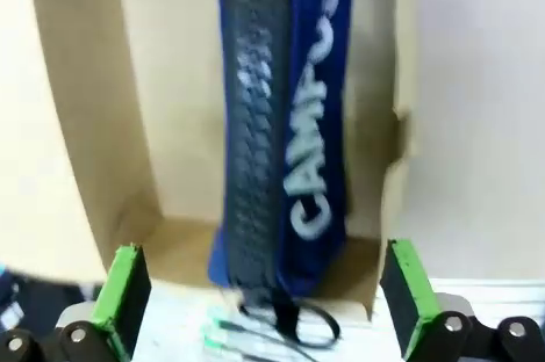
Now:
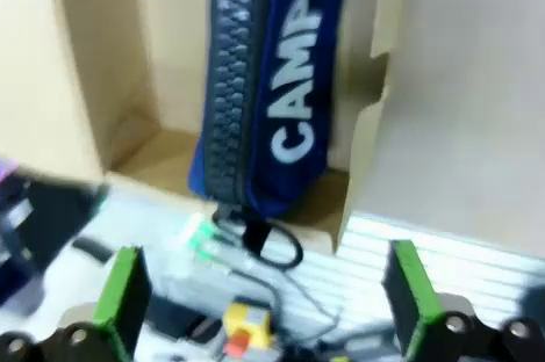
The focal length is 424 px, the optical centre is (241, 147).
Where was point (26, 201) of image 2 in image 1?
[16, 305]
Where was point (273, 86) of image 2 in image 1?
[288, 158]
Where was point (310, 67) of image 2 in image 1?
[321, 139]
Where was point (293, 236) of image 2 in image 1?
[325, 312]
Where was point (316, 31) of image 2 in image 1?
[323, 102]
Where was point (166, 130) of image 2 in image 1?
[169, 220]
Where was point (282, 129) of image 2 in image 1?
[299, 202]
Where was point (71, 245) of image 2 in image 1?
hidden
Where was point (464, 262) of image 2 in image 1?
[482, 307]
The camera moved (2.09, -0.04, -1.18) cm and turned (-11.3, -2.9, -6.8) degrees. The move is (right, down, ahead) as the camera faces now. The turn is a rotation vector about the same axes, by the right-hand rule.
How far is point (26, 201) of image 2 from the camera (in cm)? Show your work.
Same point in image 1: (16, 305)
Lens distortion: too large to triangulate
Depth by eye ~ 175.8 cm
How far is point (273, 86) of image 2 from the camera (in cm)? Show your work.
Same point in image 1: (288, 158)
Lens distortion: small
Corrected for the turn = (288, 158) rotated by (11.3, 2.9, 6.8) degrees = (314, 81)
Shift in x = 314 - 273 = 41 px
Pixels from centre = 314 - 241 = 73 px
Depth = (focal length * move right - pixels from centre * move ahead) / shift = (424 * 2.09 - 73 * (-1.18)) / 41 = (886.16 - (-86.14)) / 41 = 972.3 / 41 = 23.7 cm
